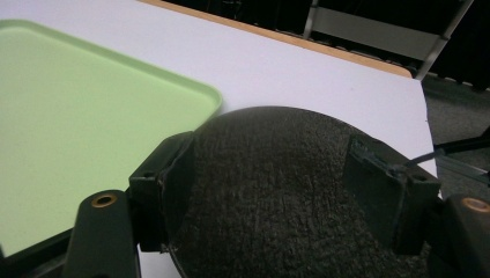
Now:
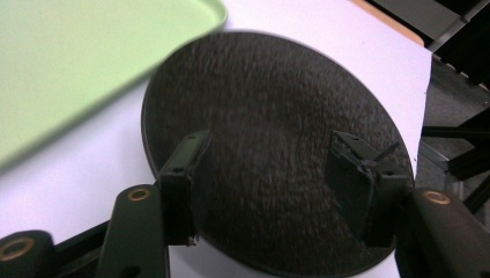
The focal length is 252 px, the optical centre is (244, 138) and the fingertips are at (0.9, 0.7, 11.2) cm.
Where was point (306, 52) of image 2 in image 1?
[300, 114]
